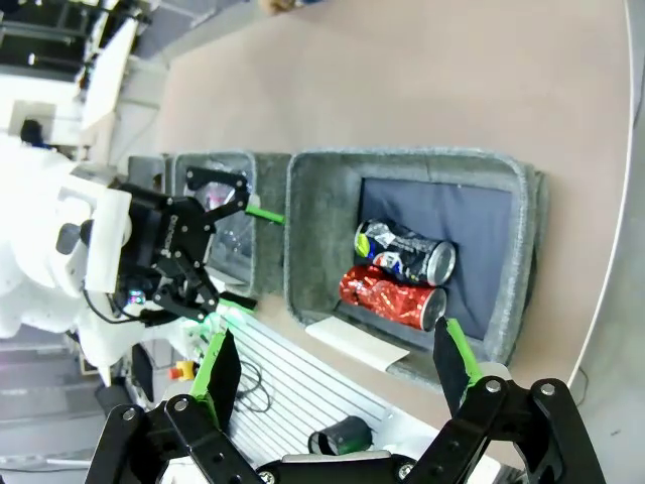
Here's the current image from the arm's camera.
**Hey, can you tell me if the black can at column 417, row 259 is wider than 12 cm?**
No

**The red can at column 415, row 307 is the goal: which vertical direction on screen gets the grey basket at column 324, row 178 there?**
Down

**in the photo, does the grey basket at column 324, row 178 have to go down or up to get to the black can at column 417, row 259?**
Down

